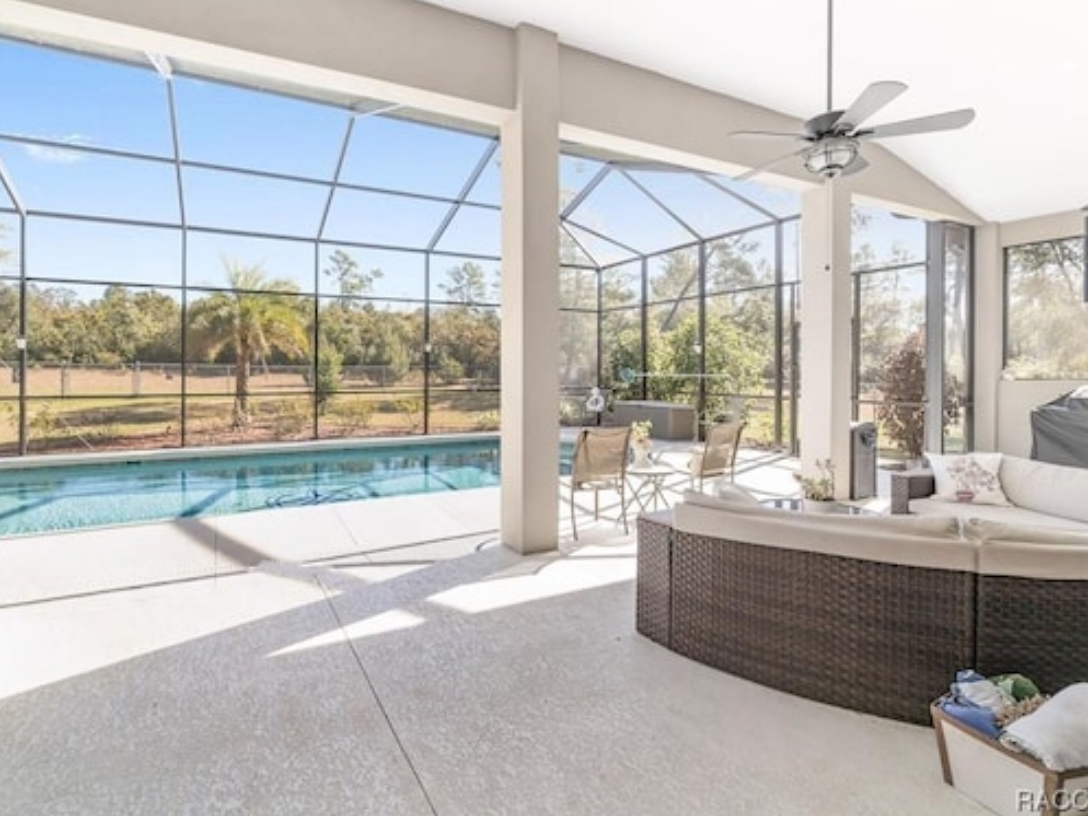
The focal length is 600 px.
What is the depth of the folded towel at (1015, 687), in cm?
197.0
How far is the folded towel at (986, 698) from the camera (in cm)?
193.5
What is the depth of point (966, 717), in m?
1.878
